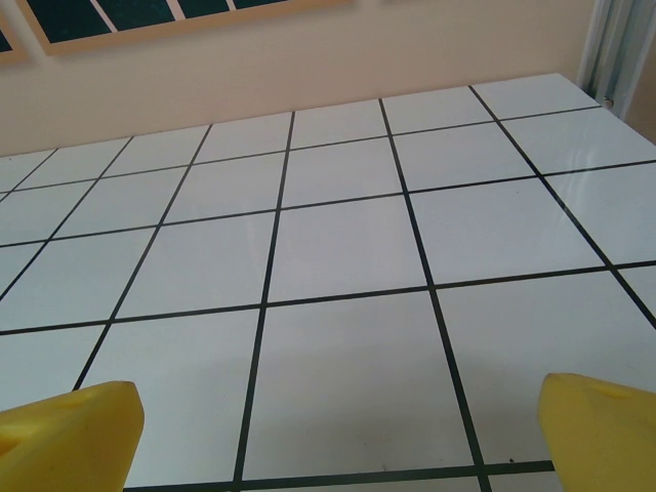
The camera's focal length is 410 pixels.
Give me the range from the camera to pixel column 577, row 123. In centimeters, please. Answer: 35.2 centimeters
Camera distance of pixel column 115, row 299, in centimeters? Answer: 26.9 centimeters
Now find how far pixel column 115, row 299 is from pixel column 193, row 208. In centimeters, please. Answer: 10.4 centimeters
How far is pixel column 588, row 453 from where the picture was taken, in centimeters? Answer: 7.5 centimeters
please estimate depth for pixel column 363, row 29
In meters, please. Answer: 0.416 meters
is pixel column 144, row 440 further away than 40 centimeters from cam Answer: nope
